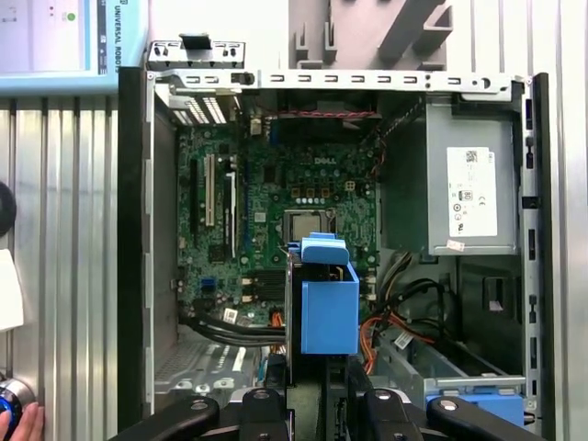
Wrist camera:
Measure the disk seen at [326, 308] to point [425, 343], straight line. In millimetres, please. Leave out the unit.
354
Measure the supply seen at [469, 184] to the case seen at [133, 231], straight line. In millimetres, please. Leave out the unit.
284
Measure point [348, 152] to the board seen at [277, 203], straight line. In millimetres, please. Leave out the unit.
110
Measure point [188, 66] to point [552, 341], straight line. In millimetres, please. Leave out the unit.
398
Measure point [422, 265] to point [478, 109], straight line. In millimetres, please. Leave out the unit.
215
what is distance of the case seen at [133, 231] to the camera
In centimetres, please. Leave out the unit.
28.7
